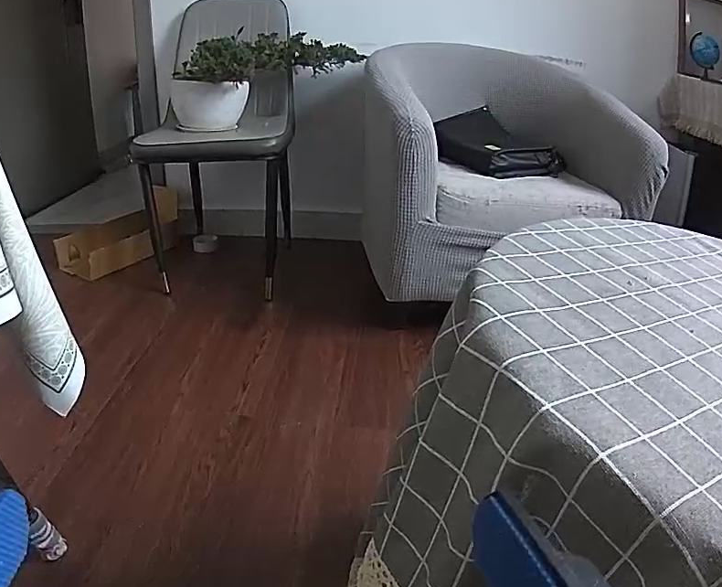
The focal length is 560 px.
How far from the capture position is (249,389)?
1128mm

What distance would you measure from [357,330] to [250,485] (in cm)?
56.0

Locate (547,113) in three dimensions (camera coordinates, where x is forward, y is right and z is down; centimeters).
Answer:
(150.1, 55.2, -51.1)

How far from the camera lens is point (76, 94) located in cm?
244.9

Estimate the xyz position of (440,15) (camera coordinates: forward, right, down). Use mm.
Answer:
(1598, 283, -862)

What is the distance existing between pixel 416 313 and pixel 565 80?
80.6 centimetres

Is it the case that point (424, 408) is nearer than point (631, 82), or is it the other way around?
point (424, 408)

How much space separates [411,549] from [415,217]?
91.6 centimetres

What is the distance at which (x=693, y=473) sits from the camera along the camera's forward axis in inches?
8.66

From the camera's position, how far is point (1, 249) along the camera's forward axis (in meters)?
0.467

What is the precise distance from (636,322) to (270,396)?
865mm

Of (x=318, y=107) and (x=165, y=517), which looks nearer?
(x=165, y=517)

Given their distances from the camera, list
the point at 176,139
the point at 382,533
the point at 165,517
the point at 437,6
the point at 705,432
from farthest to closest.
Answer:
the point at 437,6 → the point at 176,139 → the point at 165,517 → the point at 382,533 → the point at 705,432

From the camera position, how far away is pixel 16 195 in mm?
2114

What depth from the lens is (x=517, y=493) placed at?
0.857 feet

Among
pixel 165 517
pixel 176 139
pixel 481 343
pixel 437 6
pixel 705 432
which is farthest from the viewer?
pixel 437 6

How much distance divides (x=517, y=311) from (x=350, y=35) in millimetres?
1523

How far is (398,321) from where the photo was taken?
141.8 cm

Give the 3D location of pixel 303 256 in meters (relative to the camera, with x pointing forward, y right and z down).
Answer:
(1.768, -0.179, -0.117)

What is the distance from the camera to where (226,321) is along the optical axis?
138.4 centimetres

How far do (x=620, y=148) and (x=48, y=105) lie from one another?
2.373 m

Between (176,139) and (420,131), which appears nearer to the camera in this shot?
(420,131)

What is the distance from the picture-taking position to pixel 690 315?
36.7cm
